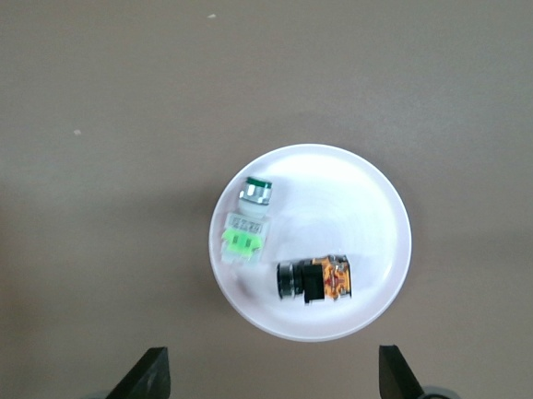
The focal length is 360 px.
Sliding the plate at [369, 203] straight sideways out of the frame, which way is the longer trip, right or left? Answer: left
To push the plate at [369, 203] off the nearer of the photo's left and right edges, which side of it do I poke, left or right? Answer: left
